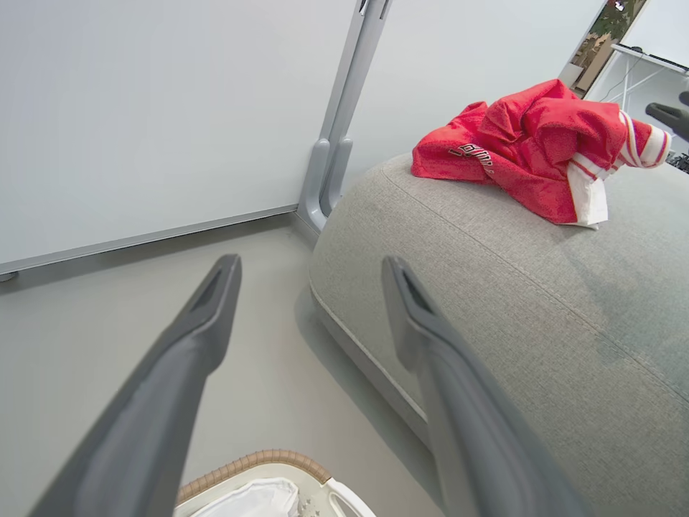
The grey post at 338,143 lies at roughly 75 cm from the camera.
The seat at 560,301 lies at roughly 35 cm from the camera.
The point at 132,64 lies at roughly 40 cm from the camera.
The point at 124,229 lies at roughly 54 cm from the camera.
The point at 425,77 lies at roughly 80 cm from the camera.
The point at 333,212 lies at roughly 51 cm from the camera.
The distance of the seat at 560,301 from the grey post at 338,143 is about 53 cm.
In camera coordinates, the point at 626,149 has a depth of 36 cm.
